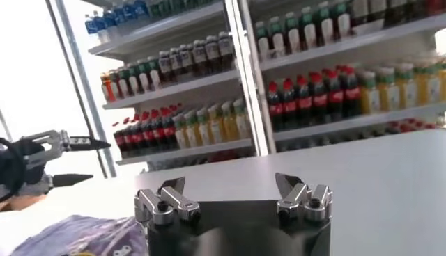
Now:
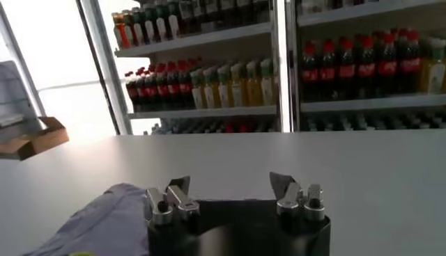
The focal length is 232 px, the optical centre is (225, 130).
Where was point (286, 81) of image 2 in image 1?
[257, 116]
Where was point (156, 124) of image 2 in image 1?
[143, 169]
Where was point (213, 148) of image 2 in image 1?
[198, 175]
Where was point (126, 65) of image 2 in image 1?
[112, 116]
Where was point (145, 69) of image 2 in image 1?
[130, 118]
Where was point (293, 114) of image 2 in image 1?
[267, 144]
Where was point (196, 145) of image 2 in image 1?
[183, 175]
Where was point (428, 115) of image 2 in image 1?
[379, 132]
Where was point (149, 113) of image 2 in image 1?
[136, 158]
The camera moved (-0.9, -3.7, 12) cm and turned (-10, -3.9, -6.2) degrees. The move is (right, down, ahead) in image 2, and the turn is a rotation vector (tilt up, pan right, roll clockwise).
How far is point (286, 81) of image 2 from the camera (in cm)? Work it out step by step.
Same point in image 1: (257, 116)
Lens distortion: small
Corrected for the turn = (257, 116) rotated by (10, 3.9, 6.2) degrees = (278, 79)
Disparity in x = 278 - 286 = -8 px, too small to triangulate
Estimated depth ≈ 91.3 cm
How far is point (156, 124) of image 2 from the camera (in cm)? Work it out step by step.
Same point in image 1: (143, 169)
Lens distortion: small
Corrected for the turn = (143, 169) rotated by (10, 3.9, 6.2) degrees = (160, 120)
Disparity in x = 160 - 156 = 4 px, too small to triangulate
Estimated depth ≈ 158.9 cm
